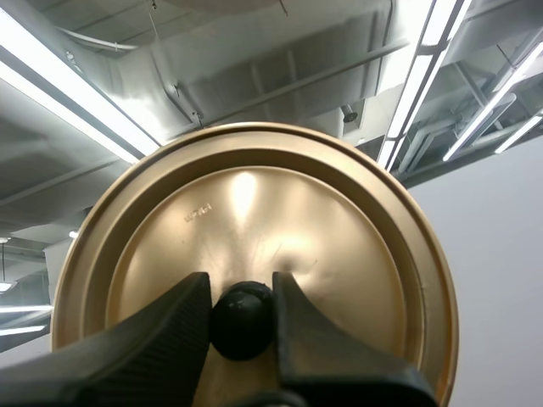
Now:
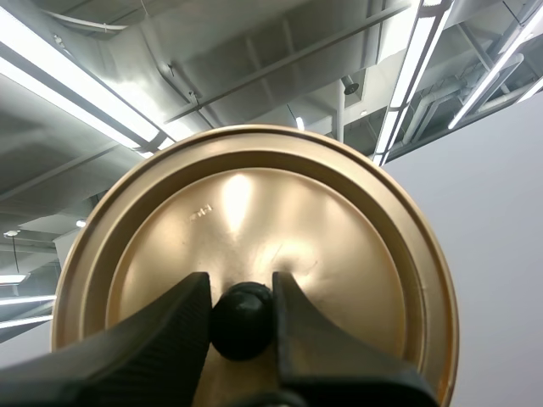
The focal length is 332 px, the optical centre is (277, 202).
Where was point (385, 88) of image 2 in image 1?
[383, 118]
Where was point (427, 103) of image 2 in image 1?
[423, 134]
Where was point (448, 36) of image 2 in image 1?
[444, 73]
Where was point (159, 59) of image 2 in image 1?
[165, 80]
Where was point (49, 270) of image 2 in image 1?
[36, 280]
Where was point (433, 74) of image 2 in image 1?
[430, 107]
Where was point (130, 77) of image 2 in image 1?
[136, 95]
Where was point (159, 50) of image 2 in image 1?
[167, 71]
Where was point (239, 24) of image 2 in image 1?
[245, 51]
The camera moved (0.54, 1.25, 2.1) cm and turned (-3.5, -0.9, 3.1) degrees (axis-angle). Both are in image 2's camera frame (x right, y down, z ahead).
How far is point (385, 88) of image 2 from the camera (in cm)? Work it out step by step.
Same point in image 1: (383, 118)
Lens distortion: small
With the camera's turn undone = (383, 118) rotated by (3.5, 0.9, -3.1) degrees = (385, 90)
Parallax in y = 90 - 88 = 2 px, too small to triangulate
Estimated depth ≈ 319.8 cm
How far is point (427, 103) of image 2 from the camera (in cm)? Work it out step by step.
Same point in image 1: (423, 134)
Lens distortion: small
With the camera's turn undone = (423, 134) rotated by (3.5, 0.9, -3.1) degrees = (427, 104)
Parallax in y = 104 - 103 = 1 px, too small to triangulate
Estimated depth ≈ 386.8 cm
